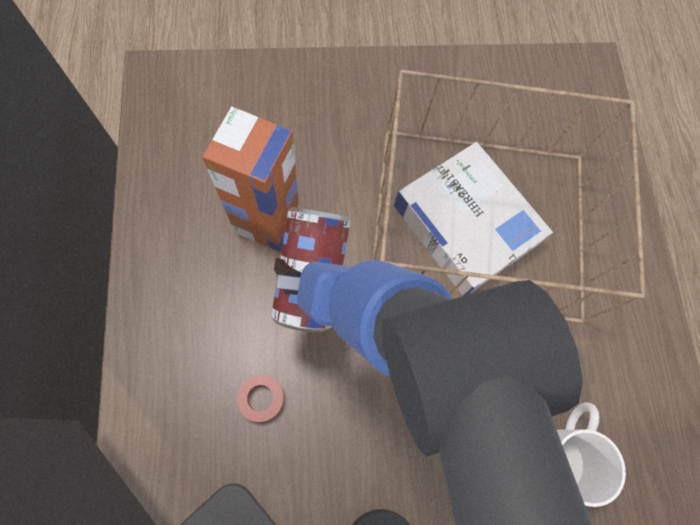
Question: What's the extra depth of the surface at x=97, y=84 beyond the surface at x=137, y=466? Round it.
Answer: 0.97 m.

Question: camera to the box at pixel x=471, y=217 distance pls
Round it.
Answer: 0.71 m.

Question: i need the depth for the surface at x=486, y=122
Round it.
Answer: 0.82 m.

